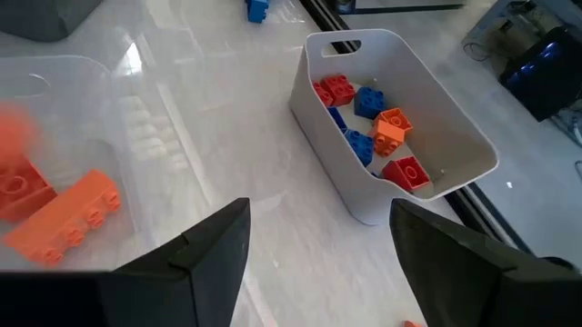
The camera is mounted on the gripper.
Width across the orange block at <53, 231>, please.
3 cm.
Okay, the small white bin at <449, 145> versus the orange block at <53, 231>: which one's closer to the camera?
The orange block.
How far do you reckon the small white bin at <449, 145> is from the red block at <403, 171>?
8 cm.
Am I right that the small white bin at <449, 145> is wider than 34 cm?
No.
